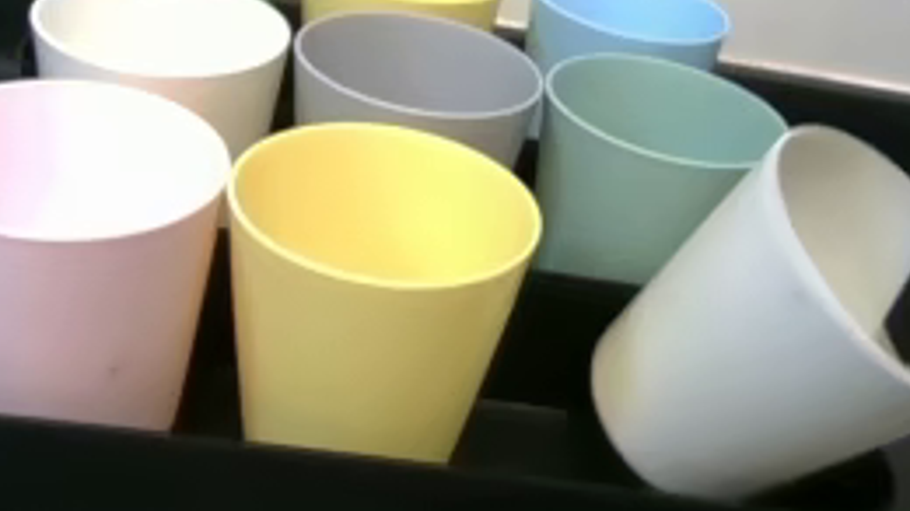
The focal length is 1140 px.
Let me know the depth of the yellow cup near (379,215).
0.303 m.

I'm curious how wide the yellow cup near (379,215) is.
0.062 m.

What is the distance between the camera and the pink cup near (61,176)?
0.292 m.

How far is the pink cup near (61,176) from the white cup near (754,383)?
0.180 m.

